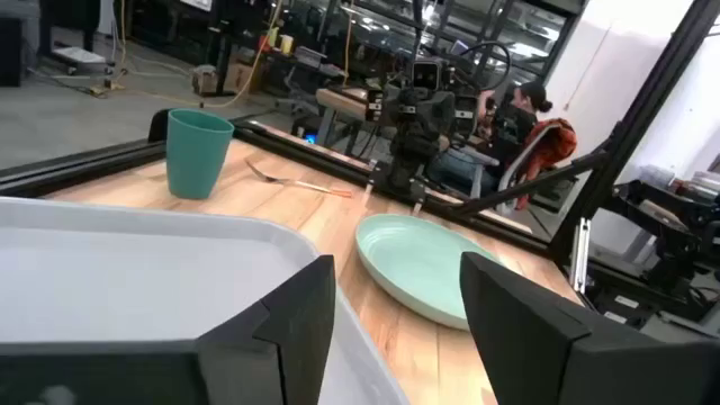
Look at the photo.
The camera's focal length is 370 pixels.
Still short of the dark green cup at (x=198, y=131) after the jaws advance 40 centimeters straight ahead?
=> no
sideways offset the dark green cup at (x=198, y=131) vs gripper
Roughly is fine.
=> 21 centimeters left
